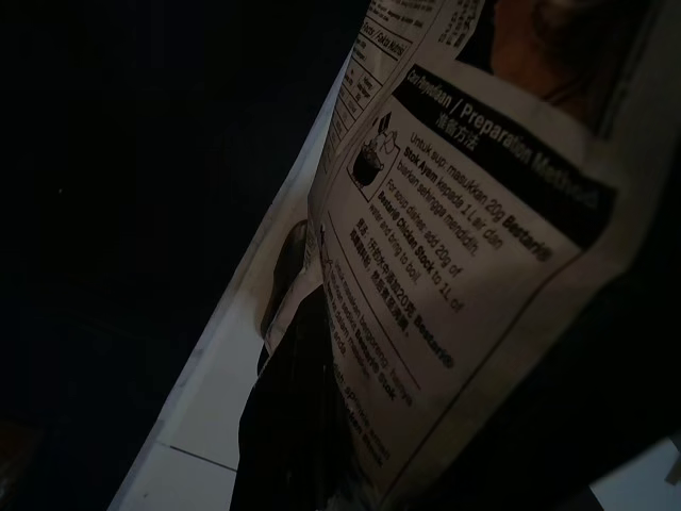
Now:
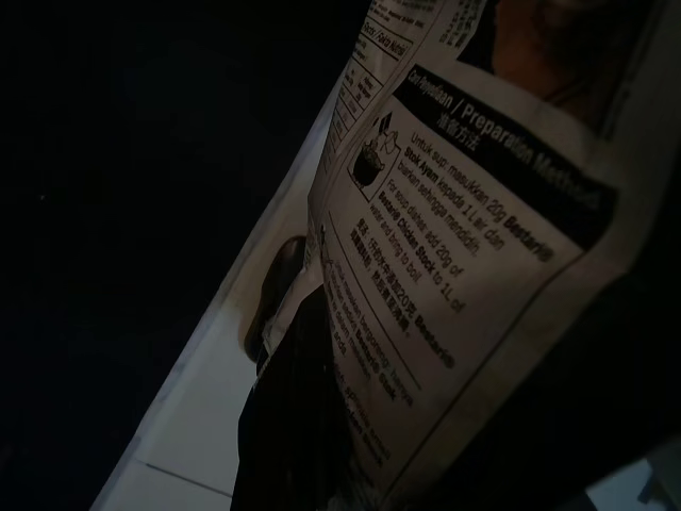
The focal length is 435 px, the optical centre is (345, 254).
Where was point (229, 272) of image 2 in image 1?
[242, 258]
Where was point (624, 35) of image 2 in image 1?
on the gripper
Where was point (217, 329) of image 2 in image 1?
[233, 315]
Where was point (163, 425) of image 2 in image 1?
[184, 409]
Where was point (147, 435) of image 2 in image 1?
[169, 419]
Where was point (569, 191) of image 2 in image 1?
on the gripper
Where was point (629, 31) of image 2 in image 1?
on the gripper
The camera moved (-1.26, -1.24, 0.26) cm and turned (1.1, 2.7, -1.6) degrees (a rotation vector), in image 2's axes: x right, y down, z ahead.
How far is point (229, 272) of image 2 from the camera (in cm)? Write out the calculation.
Same point in image 1: (242, 258)
Lens distortion: small
Without the rotation = (242, 258) rotated by (-1.1, -2.7, 1.6) degrees = (220, 263)
Parallax in x = 220 - 229 = -9 px, too small to triangulate
Estimated depth ≈ 62.8 cm
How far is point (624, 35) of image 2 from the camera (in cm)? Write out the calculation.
Same point in image 1: it moves with the camera, so can't triangulate
Estimated depth ≈ 6.3 cm
